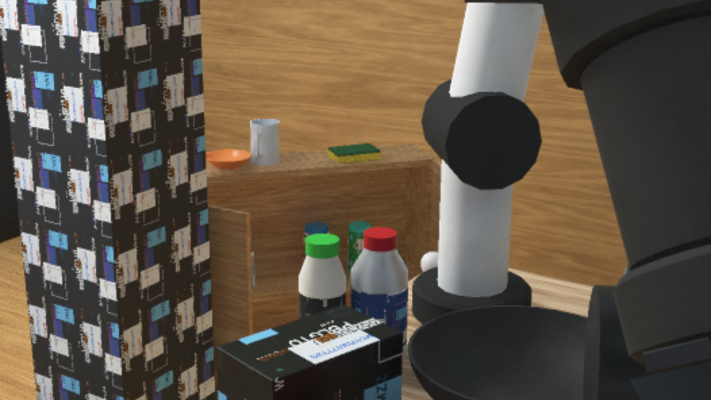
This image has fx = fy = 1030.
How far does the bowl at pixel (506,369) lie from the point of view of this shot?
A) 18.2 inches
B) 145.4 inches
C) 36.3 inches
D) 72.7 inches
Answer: C) 36.3 inches
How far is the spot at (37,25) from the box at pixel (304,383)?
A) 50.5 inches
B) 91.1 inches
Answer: A) 50.5 inches
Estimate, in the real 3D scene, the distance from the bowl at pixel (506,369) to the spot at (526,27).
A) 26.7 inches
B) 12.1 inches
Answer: B) 12.1 inches
